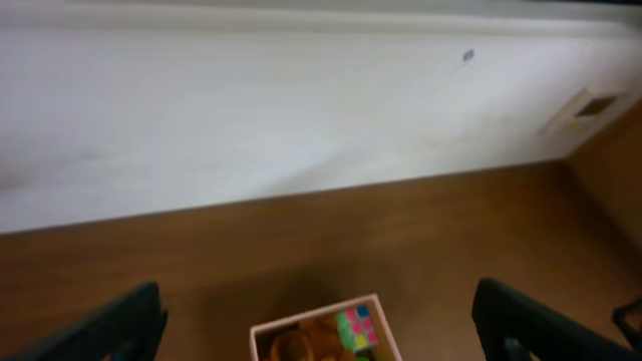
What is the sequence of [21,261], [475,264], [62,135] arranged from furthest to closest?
[475,264] → [21,261] → [62,135]

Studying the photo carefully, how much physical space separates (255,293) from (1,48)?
44.1 cm

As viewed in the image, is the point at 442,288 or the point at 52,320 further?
the point at 442,288

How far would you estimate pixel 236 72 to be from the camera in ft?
1.32

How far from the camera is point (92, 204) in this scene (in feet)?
1.74

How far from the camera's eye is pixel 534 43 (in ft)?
1.66

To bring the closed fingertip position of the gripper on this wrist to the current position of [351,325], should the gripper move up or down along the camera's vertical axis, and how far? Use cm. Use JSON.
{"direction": "down", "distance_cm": 18.3}

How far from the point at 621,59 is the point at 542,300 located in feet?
1.58

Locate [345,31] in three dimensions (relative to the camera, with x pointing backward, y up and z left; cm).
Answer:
(-40.0, 18.5, -2.6)

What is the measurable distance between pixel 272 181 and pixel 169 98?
0.843ft

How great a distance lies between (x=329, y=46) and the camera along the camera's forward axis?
41.1cm

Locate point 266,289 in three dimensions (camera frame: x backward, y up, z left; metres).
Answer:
(-0.557, -0.184, 0.099)

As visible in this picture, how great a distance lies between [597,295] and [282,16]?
2.677 ft

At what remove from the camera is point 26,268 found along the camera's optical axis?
0.50 metres

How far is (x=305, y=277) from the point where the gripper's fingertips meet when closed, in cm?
50.6

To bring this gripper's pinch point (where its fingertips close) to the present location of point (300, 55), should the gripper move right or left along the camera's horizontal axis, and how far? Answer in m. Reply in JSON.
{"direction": "left", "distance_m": 0.029}

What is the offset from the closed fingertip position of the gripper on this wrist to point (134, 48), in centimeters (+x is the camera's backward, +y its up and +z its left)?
(-25.0, 17.6, 20.2)

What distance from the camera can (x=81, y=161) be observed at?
45.1 centimetres

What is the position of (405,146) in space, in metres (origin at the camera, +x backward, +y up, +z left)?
(-0.654, 0.070, -0.163)

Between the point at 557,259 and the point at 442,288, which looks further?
the point at 557,259

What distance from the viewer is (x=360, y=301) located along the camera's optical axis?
0.48m

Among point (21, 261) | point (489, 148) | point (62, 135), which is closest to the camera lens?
point (62, 135)

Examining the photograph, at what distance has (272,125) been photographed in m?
0.50

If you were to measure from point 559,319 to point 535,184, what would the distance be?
920 millimetres

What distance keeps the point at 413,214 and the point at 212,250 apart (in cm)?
41.9

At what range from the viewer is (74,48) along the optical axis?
328 millimetres
